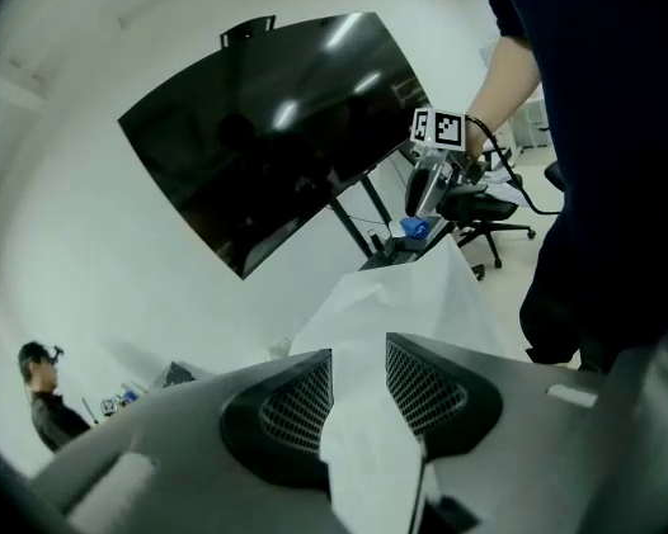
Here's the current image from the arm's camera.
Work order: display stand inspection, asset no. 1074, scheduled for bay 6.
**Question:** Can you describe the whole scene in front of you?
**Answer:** I see a white-walled room from a tilted angle, with my two black gripper fingers in the foreground and white sheet-like material between and beyond them. A large dark screen reflects the ceiling lights, and a person in dark clothes at the right is holding a device with black-and-white square markers. Another person in dark clothing is at the lower left, and there are black office chairs in the background.

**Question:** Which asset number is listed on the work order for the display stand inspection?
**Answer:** The work order lists asset number 1074.

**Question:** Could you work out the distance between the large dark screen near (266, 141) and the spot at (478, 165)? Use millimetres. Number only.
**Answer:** 609

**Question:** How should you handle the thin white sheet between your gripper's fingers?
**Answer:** Hold it gently and move slowly so that it doesn't tear or crumple.

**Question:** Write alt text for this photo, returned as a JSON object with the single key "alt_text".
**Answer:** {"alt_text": "Tilted fisheye view from a gripper in a white-walled room, with a large dark screen on a stand and two people nearby."}

